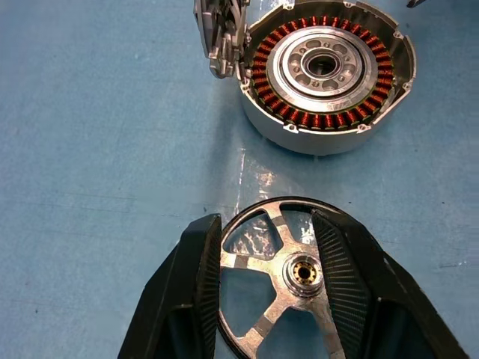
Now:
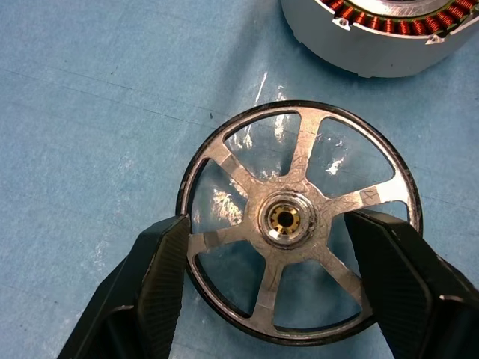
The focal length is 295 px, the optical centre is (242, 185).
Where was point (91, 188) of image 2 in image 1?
[121, 290]
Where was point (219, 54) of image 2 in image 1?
[202, 155]
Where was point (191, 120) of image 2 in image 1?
[190, 216]
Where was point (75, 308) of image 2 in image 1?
out of view
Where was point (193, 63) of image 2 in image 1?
[182, 167]
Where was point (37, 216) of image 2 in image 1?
[81, 323]
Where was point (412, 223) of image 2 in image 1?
hidden
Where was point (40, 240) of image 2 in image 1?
[87, 343]
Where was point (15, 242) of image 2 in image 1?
[67, 349]
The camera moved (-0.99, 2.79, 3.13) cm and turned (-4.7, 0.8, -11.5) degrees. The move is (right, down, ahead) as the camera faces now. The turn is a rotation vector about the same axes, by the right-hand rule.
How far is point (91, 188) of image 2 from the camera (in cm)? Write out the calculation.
In image 1: (121, 290)
Lens distortion: small
Corrected for the turn = (121, 290) rotated by (4.7, -0.8, 11.5) degrees = (103, 238)
Disparity in y = 238 - 188 = 50 px
Pixels from centre = 238 - 185 = 53 px
Depth = (focal length * move down - pixels from centre * move ahead) / disparity = (295 * 2.79 - 53 * 3.13) / 50 = (823.05 - 165.89) / 50 = 657.16 / 50 = 13.1 cm
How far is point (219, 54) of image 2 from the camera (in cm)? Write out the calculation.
In image 1: (202, 155)
Lens distortion: small
Corrected for the turn = (202, 155) rotated by (4.7, -0.8, 11.5) degrees = (207, 122)
Disparity in y = 122 - 54 = 68 px
Pixels from centre = 122 - 185 = -63 px
Depth = (focal length * move down - pixels from centre * move ahead) / disparity = (295 * 2.79 - (-63) * 3.13) / 68 = (823.05 - (-197.19)) / 68 = 1020.24 / 68 = 15.0 cm
